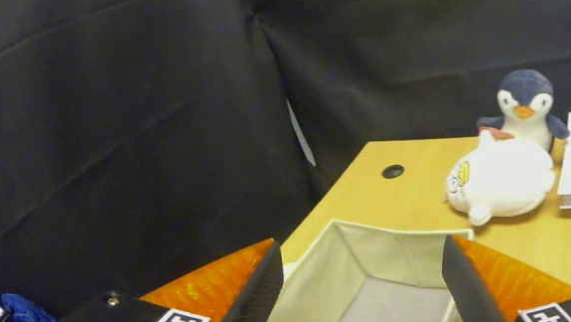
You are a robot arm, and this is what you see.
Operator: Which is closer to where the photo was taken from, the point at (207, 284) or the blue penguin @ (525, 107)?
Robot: point at (207, 284)
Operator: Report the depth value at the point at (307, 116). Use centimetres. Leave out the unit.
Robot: 109.8
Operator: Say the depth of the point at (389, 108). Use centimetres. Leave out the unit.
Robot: 89.1
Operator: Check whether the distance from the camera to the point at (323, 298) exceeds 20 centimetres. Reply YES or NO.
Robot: YES.
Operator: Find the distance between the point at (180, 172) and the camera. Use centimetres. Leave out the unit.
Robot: 86.6
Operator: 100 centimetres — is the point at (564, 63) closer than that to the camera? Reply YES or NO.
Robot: YES.
